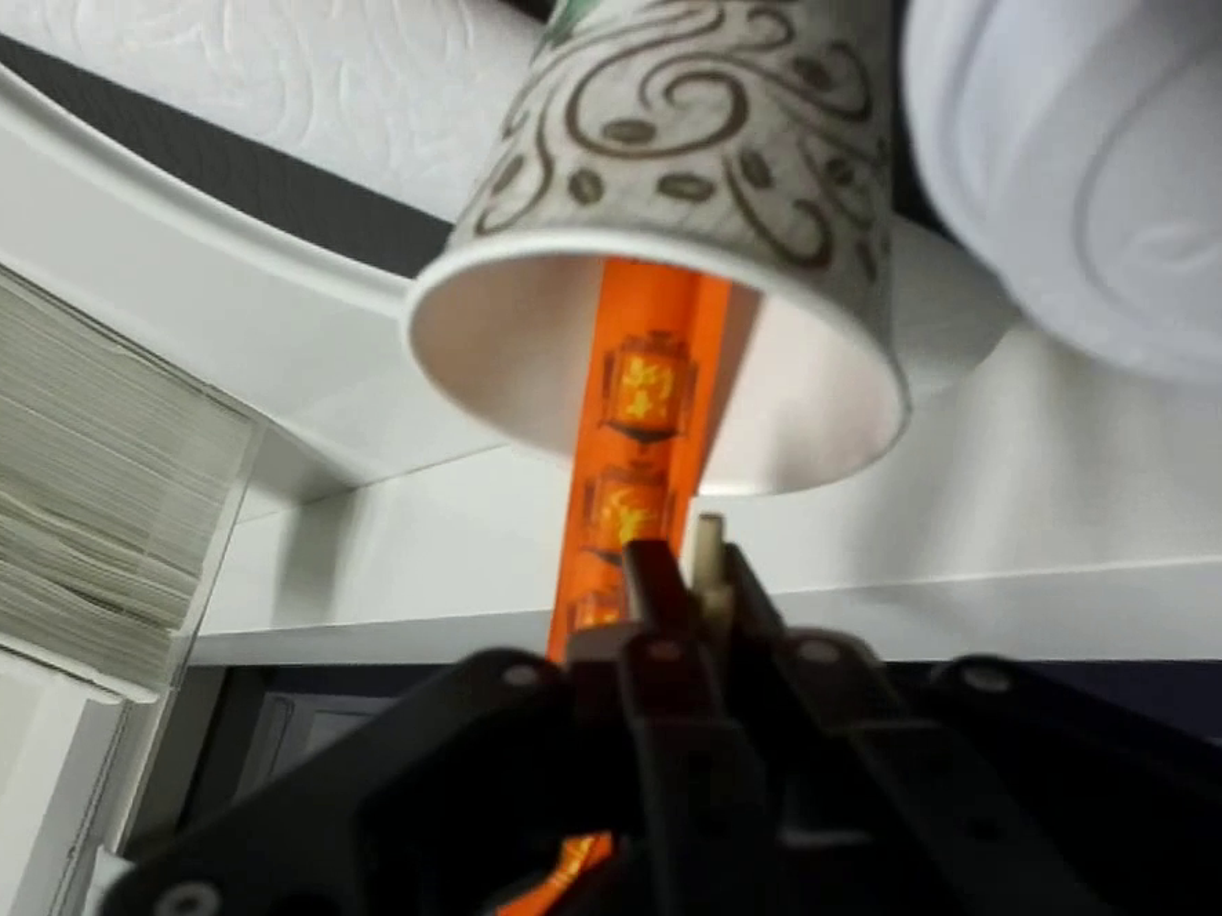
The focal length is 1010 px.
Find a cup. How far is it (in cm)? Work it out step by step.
Position in the image: (694, 156)
Endpoints: (447, 247), (890, 247)
Size in the image = 890 - 447 = 443 px
True size ≈ 7.1 cm
Distance = focal length * true size / size in the image = 1010 * 7.1 / 443 = 16.2 cm
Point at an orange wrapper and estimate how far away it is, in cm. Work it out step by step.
Position in the image: (664, 305)
Endpoints: (575, 458), (699, 476)
Size in the image = sqrt((699 - 575)^2 + (476 - 458)^2) = 125 px
True size ≈ 2.6 cm
Distance = focal length * true size / size in the image = 1010 * 2.6 / 125 = 21.0 cm
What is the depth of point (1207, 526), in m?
0.271
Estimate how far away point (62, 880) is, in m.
1.157
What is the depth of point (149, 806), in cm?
116.7
